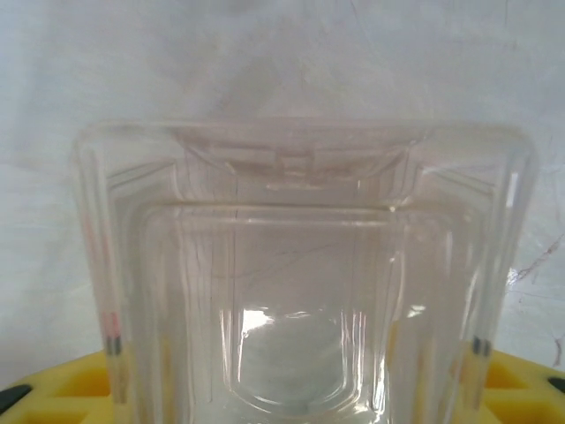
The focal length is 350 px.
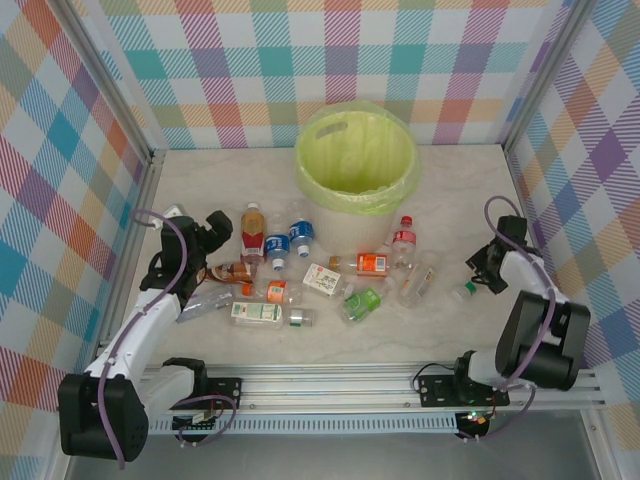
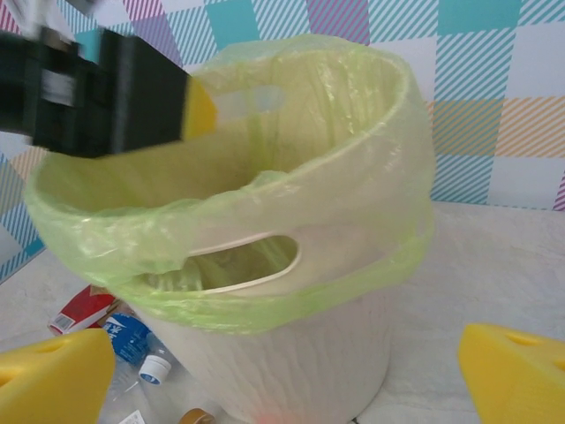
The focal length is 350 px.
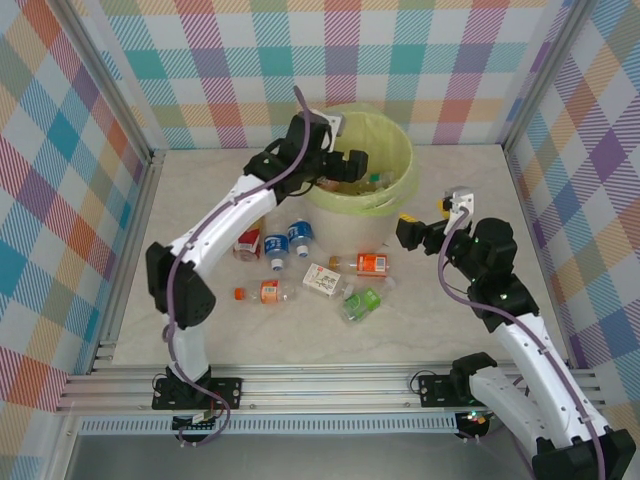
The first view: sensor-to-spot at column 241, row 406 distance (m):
0.136
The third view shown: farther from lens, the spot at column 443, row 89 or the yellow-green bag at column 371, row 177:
spot at column 443, row 89
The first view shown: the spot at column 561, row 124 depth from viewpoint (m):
0.106
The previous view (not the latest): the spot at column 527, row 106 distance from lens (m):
0.454
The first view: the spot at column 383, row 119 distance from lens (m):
0.116
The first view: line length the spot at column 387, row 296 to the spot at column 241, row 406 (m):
0.072
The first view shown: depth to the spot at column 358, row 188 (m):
0.123
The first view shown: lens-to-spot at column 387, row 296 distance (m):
0.126
